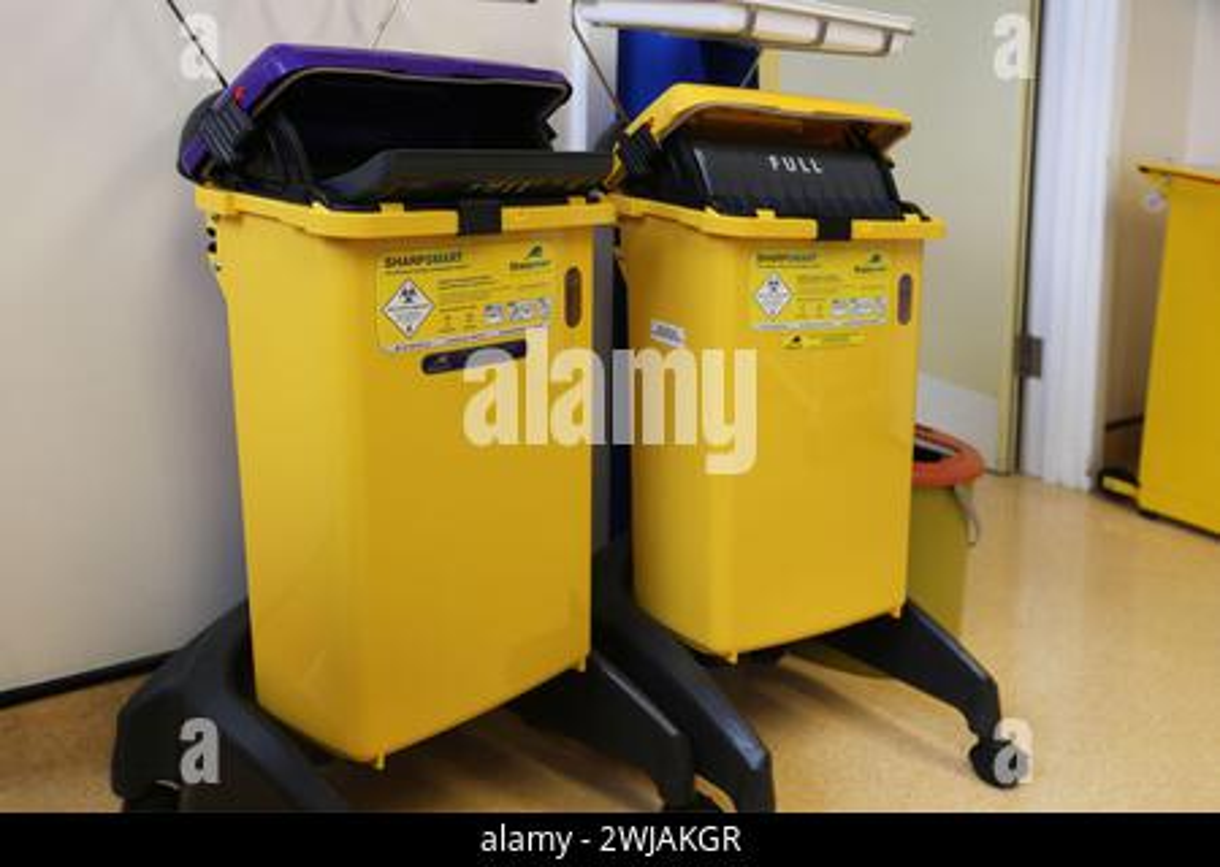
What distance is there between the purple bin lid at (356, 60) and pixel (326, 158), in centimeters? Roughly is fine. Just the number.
16
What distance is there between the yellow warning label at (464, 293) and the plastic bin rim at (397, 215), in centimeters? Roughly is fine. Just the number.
13
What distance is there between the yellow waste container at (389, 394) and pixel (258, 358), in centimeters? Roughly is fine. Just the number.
16
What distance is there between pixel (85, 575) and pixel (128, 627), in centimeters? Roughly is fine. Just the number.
9
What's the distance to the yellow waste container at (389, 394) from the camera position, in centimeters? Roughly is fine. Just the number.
186
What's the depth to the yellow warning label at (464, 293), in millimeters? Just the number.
1894
